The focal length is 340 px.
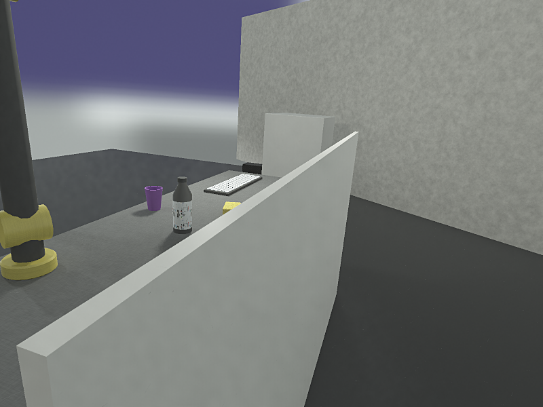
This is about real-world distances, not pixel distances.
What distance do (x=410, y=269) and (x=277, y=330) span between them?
2.158 m

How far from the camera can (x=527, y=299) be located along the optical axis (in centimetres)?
224.4

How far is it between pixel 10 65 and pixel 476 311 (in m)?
2.424

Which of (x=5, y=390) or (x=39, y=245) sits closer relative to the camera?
(x=5, y=390)

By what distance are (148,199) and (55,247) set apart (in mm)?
388

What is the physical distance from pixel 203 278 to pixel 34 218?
671 millimetres

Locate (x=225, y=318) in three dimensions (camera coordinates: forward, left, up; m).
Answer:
(0.389, 0.052, -0.131)

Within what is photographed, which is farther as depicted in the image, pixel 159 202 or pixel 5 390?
pixel 159 202

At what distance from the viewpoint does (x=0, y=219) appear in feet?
2.444

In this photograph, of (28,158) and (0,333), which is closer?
(0,333)

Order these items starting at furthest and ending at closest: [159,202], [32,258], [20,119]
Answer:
[159,202] → [32,258] → [20,119]

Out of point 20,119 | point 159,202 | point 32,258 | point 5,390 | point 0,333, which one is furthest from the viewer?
point 159,202

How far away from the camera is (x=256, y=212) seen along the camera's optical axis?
0.437 metres

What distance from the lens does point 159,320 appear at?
0.848 ft

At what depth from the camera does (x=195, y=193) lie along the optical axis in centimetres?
158.5

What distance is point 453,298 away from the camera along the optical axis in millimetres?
2198

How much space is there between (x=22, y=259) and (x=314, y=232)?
27.83 inches

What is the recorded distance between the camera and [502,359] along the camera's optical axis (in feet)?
5.493

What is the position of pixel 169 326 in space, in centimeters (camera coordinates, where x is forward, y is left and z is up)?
(27.4, 8.2, -9.9)

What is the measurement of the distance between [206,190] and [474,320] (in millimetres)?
1689

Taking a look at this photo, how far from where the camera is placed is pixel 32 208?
2.573 feet

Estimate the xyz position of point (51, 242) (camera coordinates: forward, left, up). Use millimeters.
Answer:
(989, 636, -113)

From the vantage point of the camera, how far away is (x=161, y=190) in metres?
1.303
